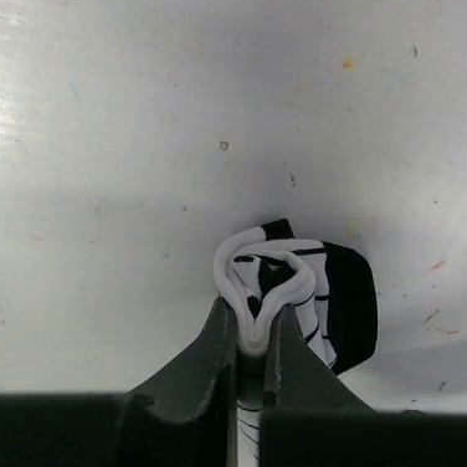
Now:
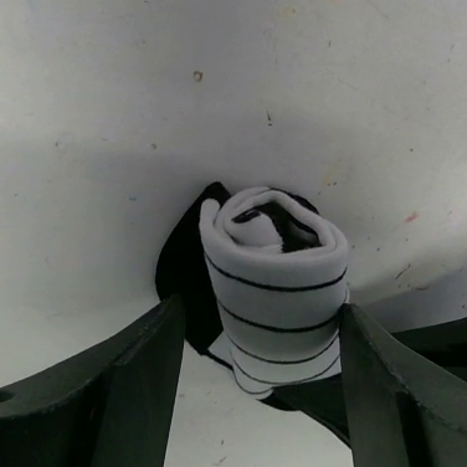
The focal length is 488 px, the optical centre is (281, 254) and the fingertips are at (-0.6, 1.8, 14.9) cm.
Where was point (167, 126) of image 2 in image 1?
[196, 190]
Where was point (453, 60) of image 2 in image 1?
out of view
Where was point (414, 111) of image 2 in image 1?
[436, 166]
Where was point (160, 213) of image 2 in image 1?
[191, 267]
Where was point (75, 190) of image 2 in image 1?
[113, 249]
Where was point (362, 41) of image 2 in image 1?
[381, 105]
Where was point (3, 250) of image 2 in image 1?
[50, 302]
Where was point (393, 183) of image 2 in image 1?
[417, 233]
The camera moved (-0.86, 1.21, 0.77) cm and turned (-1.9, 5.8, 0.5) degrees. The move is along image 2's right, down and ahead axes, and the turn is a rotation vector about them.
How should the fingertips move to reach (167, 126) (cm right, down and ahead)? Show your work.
Match in image 1: (196, 190)
Lens distortion: small
Without the rotation = (196, 190) rotated by (1.9, -5.8, -0.5) degrees = (143, 173)
Shift in y = 173 - 126 = 47 px
Pixels from centre = 173 - 254 = -81 px
Depth = (focal length * move down - pixels from centre * move ahead) / shift = (488 * 1.21 - (-81) * 0.77) / 47 = (590.48 - (-62.37)) / 47 = 652.85 / 47 = 13.9 cm
Right of the camera = (x - centre x) * depth / focal length = (167 - 281) * 13.9 / 488 = -3.2 cm
Down from the camera = (y - centre y) * depth / focal length = (126 - 254) * 13.9 / 488 = -3.6 cm
Offset = (right, down, depth) - fingertips = (-3.2, -3.6, 13.9) - (-0.6, 1.8, 14.9) = (-2.6, -5.4, -1.0) cm
Is that point where the fingertips would close? no
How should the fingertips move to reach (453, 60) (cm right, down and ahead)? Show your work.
Match in image 1: out of view, so can't triangulate
Depth ≈ 16.3 cm
Right of the camera = (x - centre x) * depth / focal length = (453 - 281) * 16.3 / 488 = 5.7 cm
Down from the camera = (y - centre y) * depth / focal length = (60 - 254) * 16.3 / 488 = -6.5 cm
Offset = (right, down, depth) - fingertips = (5.7, -6.5, 16.3) - (-0.6, 1.8, 14.9) = (6.3, -8.3, 1.4) cm
Is that point where the fingertips would close? no
